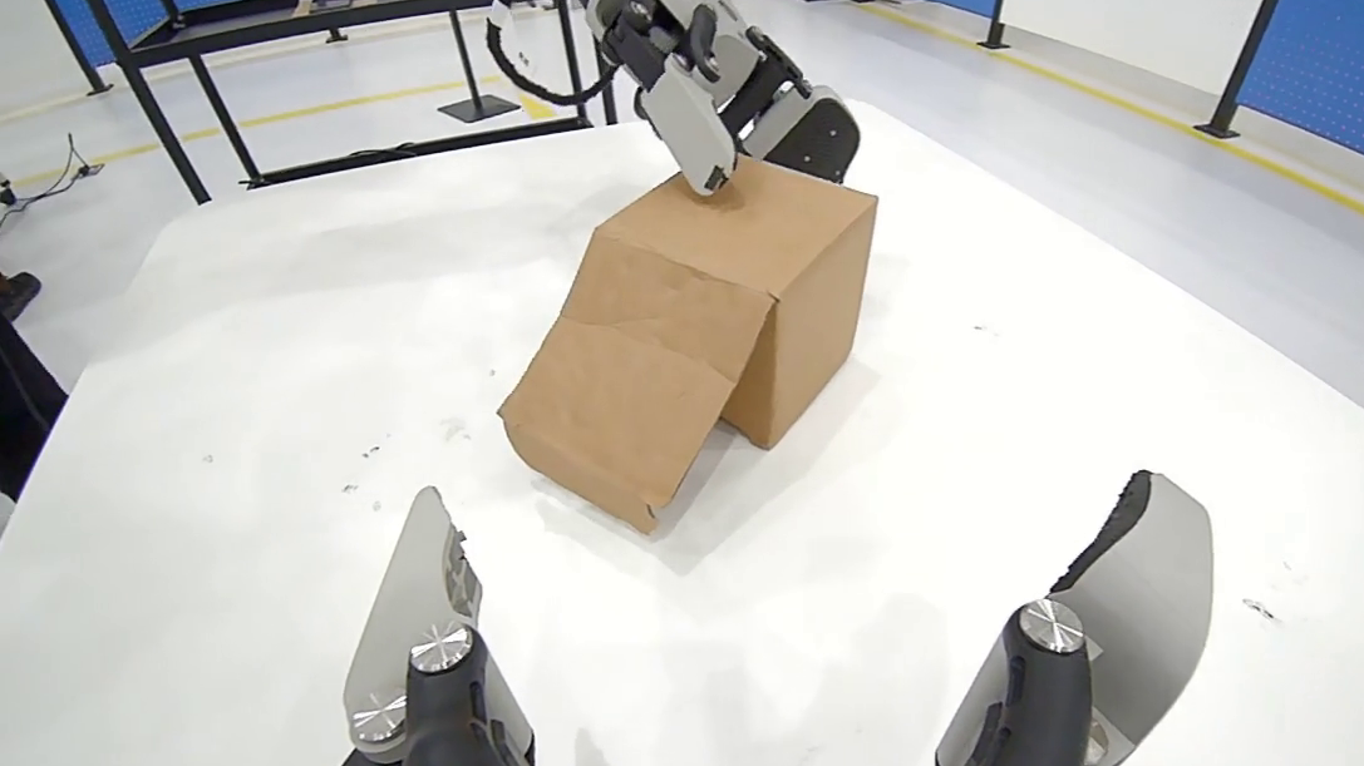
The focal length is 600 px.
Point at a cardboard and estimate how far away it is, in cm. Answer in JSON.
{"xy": [705, 309], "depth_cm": 20.8}
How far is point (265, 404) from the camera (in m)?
0.285
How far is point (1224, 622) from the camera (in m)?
0.201
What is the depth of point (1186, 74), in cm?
234.2
